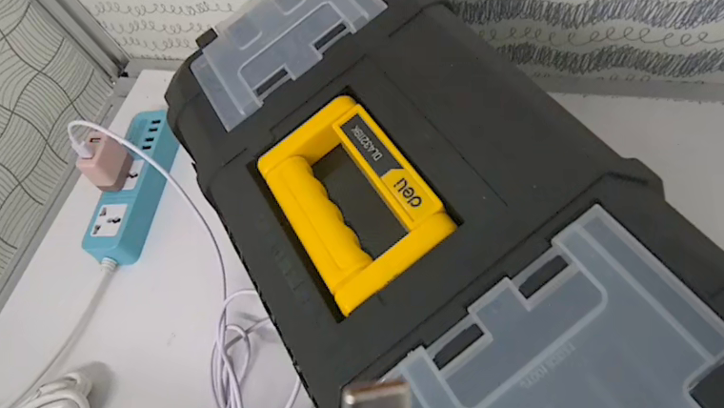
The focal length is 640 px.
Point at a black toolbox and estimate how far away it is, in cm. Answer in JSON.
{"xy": [452, 129], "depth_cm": 35.0}
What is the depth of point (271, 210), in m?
0.367
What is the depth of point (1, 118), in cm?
74.7
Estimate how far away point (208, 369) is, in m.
0.549
